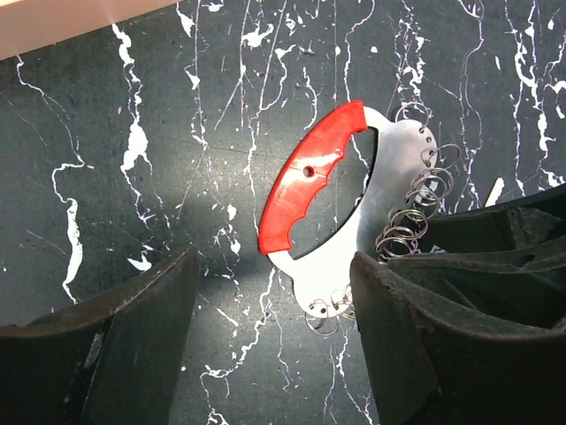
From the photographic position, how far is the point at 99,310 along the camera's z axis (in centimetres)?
8.3

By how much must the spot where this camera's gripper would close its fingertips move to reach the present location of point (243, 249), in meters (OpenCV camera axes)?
(-0.019, 0.003, 0.070)

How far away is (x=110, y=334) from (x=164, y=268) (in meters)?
0.04

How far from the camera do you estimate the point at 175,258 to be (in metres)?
0.13

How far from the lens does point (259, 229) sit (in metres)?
0.22

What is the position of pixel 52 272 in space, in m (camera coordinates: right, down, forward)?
(-0.128, 0.033, 0.196)

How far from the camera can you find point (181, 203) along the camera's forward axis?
0.690 ft

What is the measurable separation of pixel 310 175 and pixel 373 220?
5.5 cm

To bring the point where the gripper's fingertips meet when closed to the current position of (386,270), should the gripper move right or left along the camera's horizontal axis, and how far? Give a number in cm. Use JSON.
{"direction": "right", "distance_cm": 3.9}

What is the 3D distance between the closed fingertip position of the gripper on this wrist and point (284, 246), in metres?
0.07

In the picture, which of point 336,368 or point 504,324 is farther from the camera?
point 336,368

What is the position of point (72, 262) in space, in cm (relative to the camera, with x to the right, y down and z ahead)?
(-11.8, 2.7, 19.8)

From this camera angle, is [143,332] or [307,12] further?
[307,12]

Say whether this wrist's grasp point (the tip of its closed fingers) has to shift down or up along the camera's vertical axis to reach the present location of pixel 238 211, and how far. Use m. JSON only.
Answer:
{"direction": "up", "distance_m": 0.021}

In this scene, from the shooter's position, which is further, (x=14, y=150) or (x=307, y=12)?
(x=307, y=12)

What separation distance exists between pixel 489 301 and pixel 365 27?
0.611ft

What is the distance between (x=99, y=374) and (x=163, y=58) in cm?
18.7

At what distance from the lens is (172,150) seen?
20.8 cm

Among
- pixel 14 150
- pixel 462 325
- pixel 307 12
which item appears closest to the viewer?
pixel 462 325

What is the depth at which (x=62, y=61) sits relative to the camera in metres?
0.19

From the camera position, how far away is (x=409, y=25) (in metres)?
0.24

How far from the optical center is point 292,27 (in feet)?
0.73

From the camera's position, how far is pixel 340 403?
238 millimetres

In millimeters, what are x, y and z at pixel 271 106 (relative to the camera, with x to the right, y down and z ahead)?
(-4, -69, 220)

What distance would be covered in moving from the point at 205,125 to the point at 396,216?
0.14 meters

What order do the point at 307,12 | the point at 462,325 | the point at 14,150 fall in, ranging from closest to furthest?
the point at 462,325
the point at 14,150
the point at 307,12

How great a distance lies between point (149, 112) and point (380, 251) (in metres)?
0.17
